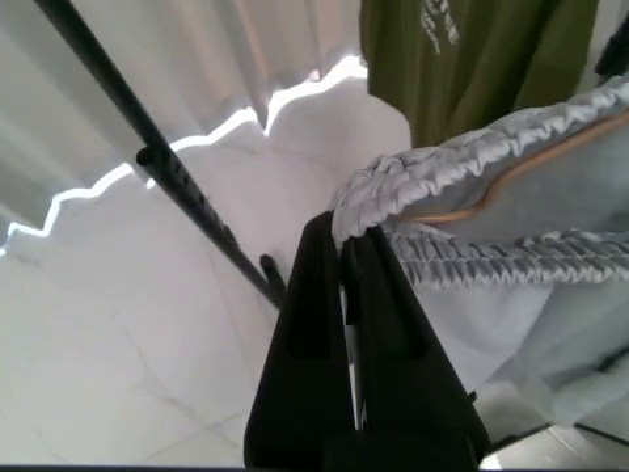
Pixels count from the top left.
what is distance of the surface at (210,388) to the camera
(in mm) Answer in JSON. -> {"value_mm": 1068}
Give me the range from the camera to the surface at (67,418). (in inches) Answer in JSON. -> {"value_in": 42.9}
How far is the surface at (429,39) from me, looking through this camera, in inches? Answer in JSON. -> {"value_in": 17.9}
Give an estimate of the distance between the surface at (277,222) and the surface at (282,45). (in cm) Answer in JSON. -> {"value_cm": 52.5}
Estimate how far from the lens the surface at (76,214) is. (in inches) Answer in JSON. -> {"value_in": 53.6}
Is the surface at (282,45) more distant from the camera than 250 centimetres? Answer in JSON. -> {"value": false}
